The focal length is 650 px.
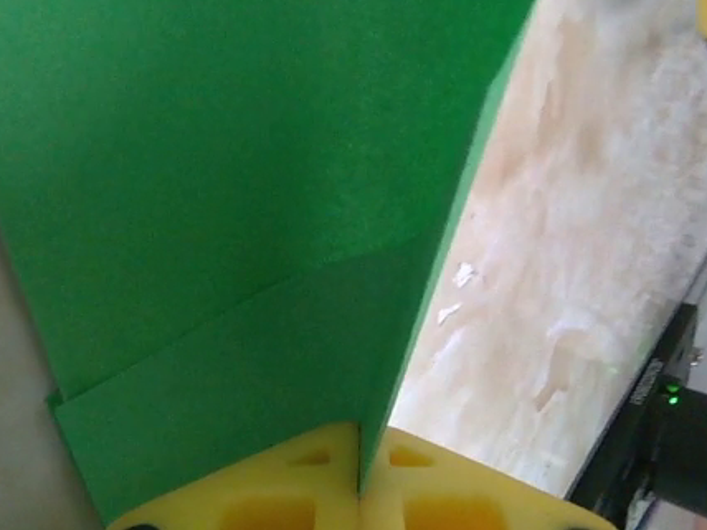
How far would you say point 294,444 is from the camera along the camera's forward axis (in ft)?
0.278

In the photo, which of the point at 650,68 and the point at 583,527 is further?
the point at 650,68

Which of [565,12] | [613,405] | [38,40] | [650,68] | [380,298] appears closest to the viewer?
[38,40]

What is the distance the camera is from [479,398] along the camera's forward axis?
18.3cm

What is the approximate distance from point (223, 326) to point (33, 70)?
0.039 meters

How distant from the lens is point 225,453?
0.090 metres

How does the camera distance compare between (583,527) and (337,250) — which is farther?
(337,250)

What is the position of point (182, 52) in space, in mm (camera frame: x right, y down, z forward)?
(-19, -24, 72)

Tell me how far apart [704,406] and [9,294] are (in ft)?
1.169

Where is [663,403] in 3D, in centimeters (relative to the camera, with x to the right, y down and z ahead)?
(16.3, 7.3, 34.5)

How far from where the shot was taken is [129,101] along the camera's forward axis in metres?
0.071

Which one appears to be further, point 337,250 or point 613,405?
point 613,405

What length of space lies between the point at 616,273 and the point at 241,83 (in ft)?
0.763

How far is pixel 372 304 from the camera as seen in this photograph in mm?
87

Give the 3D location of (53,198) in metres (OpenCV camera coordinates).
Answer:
(-0.032, -0.007, 0.069)

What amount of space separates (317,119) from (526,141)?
0.338ft

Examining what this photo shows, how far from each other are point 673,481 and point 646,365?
2.40 inches

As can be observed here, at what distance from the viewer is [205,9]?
0.072 m

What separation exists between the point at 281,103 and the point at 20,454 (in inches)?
2.06

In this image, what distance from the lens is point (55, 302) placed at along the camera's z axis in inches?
2.89

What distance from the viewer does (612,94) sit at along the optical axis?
21.9 centimetres

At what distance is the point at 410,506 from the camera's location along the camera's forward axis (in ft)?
0.239

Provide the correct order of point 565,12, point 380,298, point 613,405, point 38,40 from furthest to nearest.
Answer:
point 613,405 → point 565,12 → point 380,298 → point 38,40
